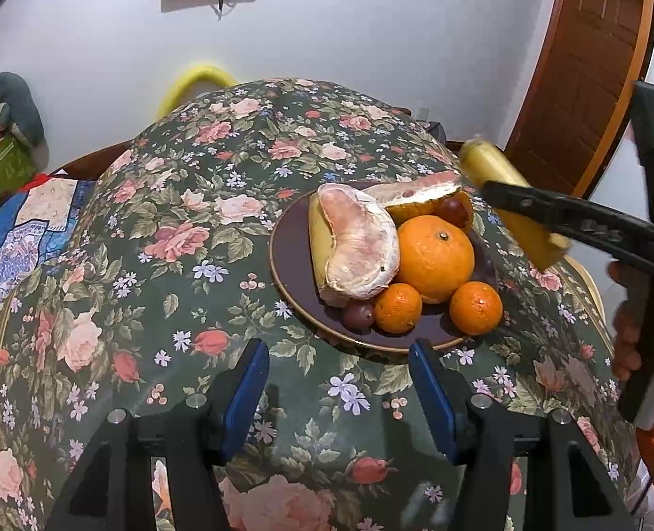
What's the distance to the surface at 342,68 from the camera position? 47.9 inches
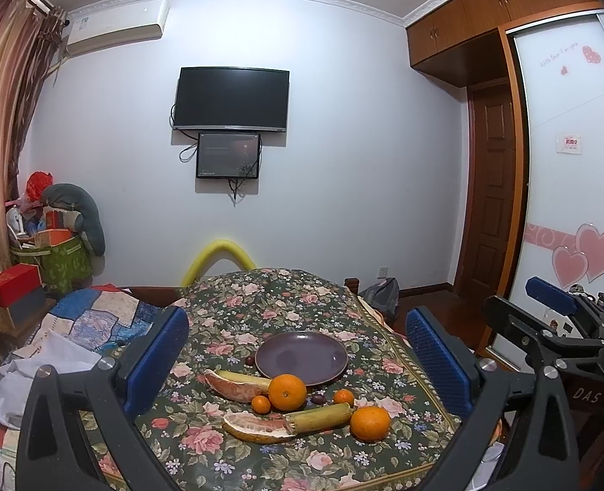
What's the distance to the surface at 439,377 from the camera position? 3.3 inches
